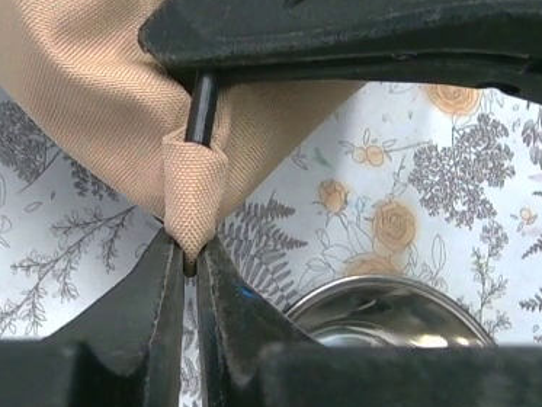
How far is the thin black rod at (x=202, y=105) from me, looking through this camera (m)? 0.133 m from the camera.
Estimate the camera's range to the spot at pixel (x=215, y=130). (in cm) 13.7 cm from the camera.
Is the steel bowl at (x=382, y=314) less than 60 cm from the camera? Yes
